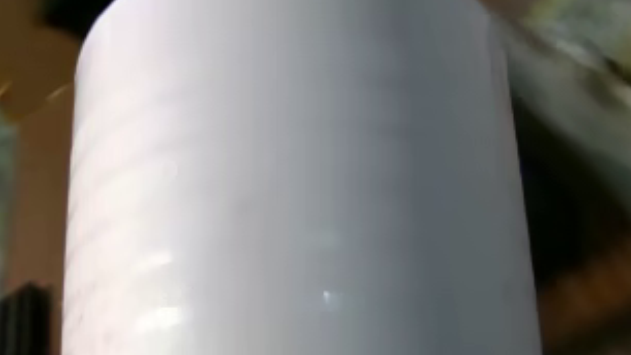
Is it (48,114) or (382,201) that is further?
(48,114)

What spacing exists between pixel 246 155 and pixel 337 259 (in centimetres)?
1.6

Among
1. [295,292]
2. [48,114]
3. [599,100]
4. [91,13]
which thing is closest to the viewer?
[295,292]

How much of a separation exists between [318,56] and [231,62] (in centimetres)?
1.1

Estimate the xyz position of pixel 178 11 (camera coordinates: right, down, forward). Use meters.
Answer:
(-0.018, -0.022, 0.087)

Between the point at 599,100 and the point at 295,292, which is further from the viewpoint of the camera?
the point at 599,100

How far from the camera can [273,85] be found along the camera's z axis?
0.080 metres

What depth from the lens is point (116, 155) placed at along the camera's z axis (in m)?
0.084

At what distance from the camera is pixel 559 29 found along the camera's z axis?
0.423 metres

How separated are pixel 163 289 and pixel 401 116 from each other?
0.114ft

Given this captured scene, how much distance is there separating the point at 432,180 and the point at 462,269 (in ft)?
0.036

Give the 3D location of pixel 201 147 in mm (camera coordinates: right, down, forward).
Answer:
(-14, -4, 79)

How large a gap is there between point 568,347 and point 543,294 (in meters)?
0.038

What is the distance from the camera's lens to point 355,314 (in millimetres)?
71

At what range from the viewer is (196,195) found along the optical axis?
0.251 ft

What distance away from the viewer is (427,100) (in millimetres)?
85

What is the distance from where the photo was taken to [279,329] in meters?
0.070

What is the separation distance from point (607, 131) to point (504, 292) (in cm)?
31.1

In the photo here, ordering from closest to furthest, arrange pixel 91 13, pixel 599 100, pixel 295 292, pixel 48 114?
pixel 295 292 → pixel 91 13 → pixel 599 100 → pixel 48 114

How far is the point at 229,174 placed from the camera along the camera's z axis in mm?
77

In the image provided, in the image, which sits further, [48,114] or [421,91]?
[48,114]

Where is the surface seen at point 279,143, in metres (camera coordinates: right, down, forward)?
(-0.004, -0.004, 0.078)

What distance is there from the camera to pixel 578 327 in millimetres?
376
